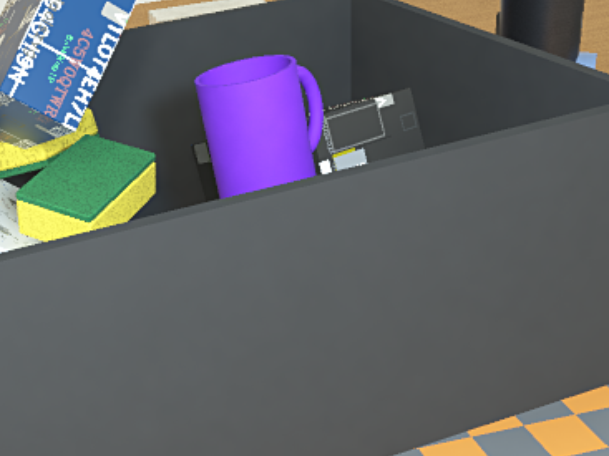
quick q: the box near (63, 17) under 930 millimetres from the cam? Return a boolean. -> true
quick q: the mug near (259, 123) under 300 millimetres from the cam? Return a boolean. -> false
quick q: the spot at (302, 455) under 2000 millimetres from the cam? Return a boolean. -> true
quick q: the sponge near (87, 189) under 330 millimetres from the cam? Return a boolean. -> false
quick q: the spot at (155, 30) under 800 millimetres from the cam? Return a boolean. -> false
